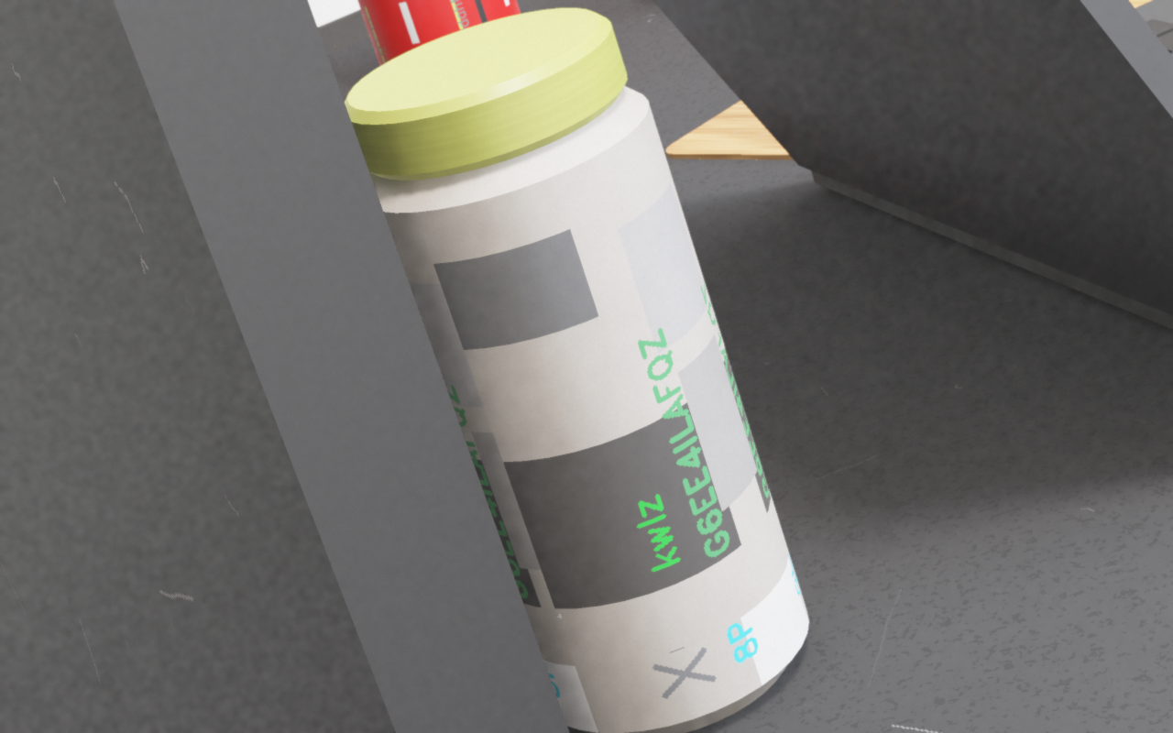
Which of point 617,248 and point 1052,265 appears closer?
point 617,248

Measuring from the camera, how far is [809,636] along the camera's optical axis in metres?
0.58

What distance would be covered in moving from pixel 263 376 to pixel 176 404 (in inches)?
2.13

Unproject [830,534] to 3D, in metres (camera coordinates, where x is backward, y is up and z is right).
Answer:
(-0.620, -0.040, 0.059)

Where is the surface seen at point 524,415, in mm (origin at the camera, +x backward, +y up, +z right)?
(-522, -10, -13)

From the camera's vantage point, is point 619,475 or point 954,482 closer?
point 619,475

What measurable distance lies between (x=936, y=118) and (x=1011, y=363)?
0.220ft

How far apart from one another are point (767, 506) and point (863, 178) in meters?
0.26

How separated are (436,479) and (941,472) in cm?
35.0

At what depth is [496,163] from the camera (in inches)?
19.91

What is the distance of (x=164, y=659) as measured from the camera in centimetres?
45.2

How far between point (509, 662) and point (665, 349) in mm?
222

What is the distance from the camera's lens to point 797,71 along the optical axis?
745mm

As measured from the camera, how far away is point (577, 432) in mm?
522

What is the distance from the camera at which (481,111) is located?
50.0cm

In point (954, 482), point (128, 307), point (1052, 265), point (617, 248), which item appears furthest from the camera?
point (1052, 265)

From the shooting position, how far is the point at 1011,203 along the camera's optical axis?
2.242 feet

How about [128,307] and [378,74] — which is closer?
[128,307]

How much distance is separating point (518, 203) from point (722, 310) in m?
0.28

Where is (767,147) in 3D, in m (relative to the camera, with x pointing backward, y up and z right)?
(-0.901, 0.077, 0.063)

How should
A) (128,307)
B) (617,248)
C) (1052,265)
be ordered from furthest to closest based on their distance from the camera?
(1052,265) > (617,248) > (128,307)

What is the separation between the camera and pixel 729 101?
3.191 ft

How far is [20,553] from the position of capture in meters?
0.59
